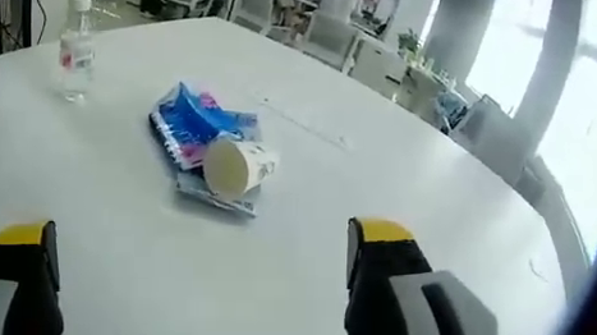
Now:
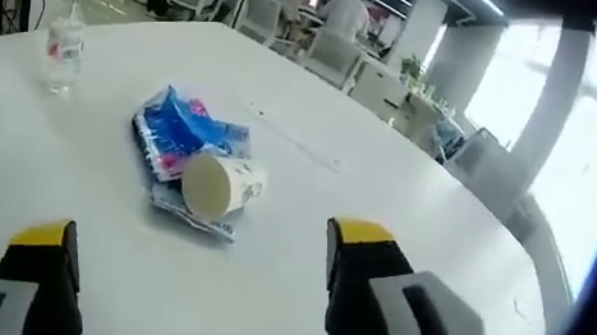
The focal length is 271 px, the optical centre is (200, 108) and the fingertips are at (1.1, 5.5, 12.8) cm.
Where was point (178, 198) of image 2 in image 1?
[201, 183]
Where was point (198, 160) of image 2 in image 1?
[216, 146]
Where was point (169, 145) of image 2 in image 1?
[186, 136]
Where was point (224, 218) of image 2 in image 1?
[244, 196]
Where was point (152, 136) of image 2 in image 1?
[170, 130]
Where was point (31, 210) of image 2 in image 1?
[64, 209]
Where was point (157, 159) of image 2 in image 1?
[178, 150]
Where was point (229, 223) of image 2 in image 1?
[249, 200]
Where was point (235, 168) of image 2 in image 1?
[250, 150]
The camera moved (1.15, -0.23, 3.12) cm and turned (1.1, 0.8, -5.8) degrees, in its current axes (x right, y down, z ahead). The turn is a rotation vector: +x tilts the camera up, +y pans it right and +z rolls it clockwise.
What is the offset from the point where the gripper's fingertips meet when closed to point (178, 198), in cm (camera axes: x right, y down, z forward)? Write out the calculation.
Same point in image 1: (201, 183)
Lens distortion: too large to triangulate
Depth by eye ≈ 29.6 cm
Right of the camera ≈ -2.5 cm
Down from the camera ≈ 10.3 cm
From the fingertips = (right, down, depth) - fingertips = (-2.5, 10.3, 29.6) - (1.1, 5.5, 12.8) = (-3.6, 4.8, 16.8) cm
Between the fingers? no
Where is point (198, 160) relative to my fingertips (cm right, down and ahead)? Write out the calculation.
Same point in image 1: (216, 146)
Lens distortion: small
With the camera's turn undone = (216, 146) rotated by (-1.1, -0.8, 5.8) degrees = (208, 153)
Parallax in x = 208 - 198 = 10 px
Pixels from centre = 208 - 200 = 8 px
Depth = (focal length · move right - pixels from centre · move ahead) / parallax = (271 · 1.15 - 8 · 3.12) / 10 = (311.65 - 24.96) / 10 = 286.69 / 10 = 28.7 cm
Right of the camera = (x - centre x) · depth / focal length = (198 - 200) · 28.7 / 271 = -0.2 cm
Down from the camera = (y - centre y) · depth / focal length = (160 - 108) · 28.7 / 271 = 5.5 cm
From the fingertips = (right, down, depth) - fingertips = (-0.2, 5.5, 28.7) - (1.1, 5.5, 12.8) = (-1.3, 0.0, 15.9) cm
Between the fingers? no
